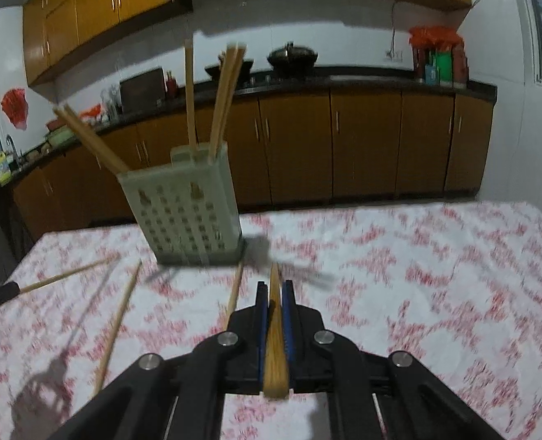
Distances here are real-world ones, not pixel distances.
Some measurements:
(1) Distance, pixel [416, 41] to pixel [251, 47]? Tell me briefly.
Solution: 4.0 ft or so.
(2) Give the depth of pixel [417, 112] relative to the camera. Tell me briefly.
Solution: Roughly 3.9 ft from the viewpoint.
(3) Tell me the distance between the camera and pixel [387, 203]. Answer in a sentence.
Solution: I'd say 5.1 ft.
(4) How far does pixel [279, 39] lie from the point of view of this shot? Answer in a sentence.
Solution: It's about 4.9 ft away.
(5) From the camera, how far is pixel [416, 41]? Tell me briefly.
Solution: 4.2 ft, roughly.
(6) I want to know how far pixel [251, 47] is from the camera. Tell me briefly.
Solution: Roughly 5.0 ft from the viewpoint.
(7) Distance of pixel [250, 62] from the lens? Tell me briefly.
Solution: 4.4 ft.
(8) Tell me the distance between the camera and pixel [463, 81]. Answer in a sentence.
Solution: I'd estimate 4.1 ft.
